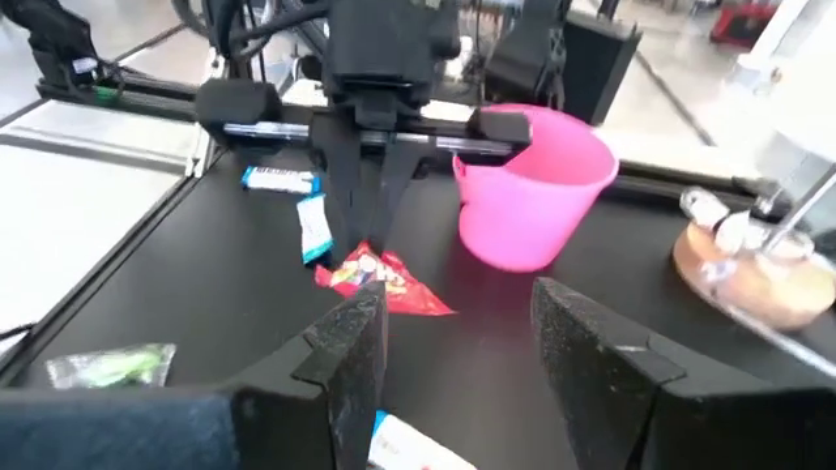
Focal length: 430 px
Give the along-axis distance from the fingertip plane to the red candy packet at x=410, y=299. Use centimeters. Around 9.8 centimeters.
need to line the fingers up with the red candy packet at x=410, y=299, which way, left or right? Left.
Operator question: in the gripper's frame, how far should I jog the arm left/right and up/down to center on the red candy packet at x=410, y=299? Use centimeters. Left: 1.3 centimeters and down: 5.4 centimeters.
